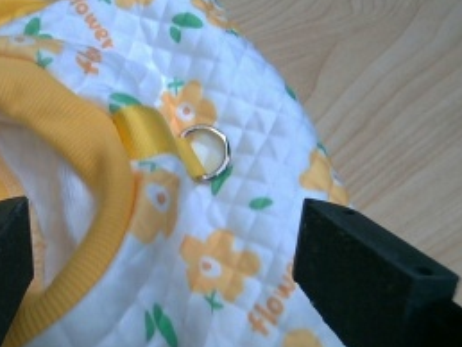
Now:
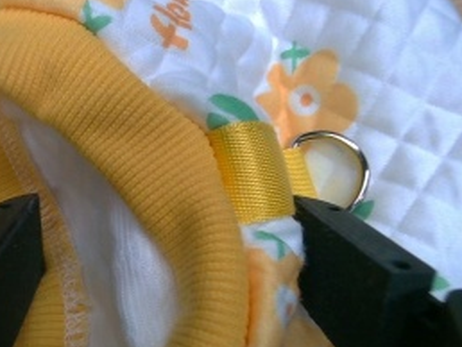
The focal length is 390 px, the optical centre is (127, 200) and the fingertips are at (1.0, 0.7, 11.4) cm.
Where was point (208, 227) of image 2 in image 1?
[110, 160]
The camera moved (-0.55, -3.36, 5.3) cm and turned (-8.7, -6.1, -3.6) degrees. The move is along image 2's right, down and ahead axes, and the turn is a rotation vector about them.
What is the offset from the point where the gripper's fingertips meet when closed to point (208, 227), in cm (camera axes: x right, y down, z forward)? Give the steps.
Match in image 1: (110, 160)
Lens distortion: small
With the camera's turn undone = (110, 160) rotated by (8.7, 6.1, 3.6) degrees = (156, 99)
Shift in y = 99 − 227 = -128 px
Pixels from centre = 99 − 200 = -101 px
Depth = (focal length × move down − pixels from centre × move ahead) ÷ shift = (390 × (-3.36) − (-101) × 5.3) ÷ (-128) = (-1310.4 − (-535.3)) ÷ (-128) = -775.1 ÷ (-128) = 6.1 cm
Right of the camera = (x − centre x) × depth ÷ focal length = (208 − 127) × 6.1 ÷ 390 = 1.3 cm
Down from the camera = (y − centre y) × depth ÷ focal length = (227 − 200) × 6.1 ÷ 390 = 0.4 cm
Offset = (right, down, depth) − fingertips = (1.3, 0.4, 6.1) − (1.0, 0.7, 11.4) = (0.3, -0.3, -5.3) cm
Between the fingers? no
